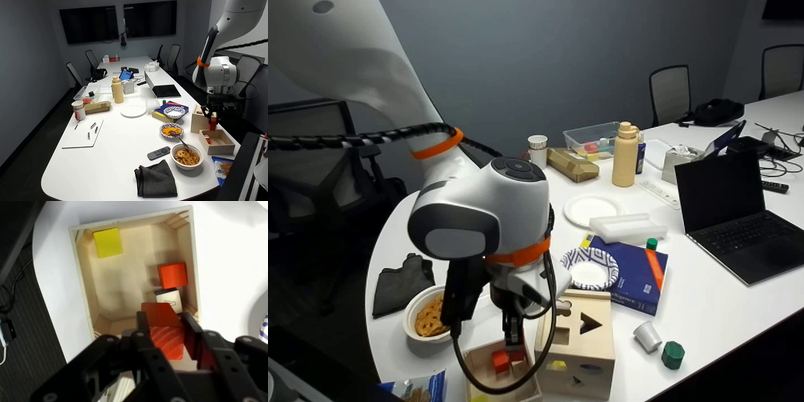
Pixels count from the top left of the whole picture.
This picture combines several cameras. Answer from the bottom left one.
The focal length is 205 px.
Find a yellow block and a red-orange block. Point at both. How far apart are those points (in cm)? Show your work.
Yellow block: pixel (108, 243), depth ≈ 24.9 cm
Red-orange block: pixel (166, 334), depth ≈ 15.3 cm
Difference across the image ≈ 10.9 cm
Depth difference = 24.9 - 15.3 = 9.6 cm
Total distance = √(difference across the image² + depth difference²) = √(10.9² + 9.6²) = 14.5 cm
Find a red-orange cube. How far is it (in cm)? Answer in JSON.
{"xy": [173, 276], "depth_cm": 25.6}
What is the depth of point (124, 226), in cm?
25.3
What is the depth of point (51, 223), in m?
0.272
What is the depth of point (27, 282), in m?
1.095
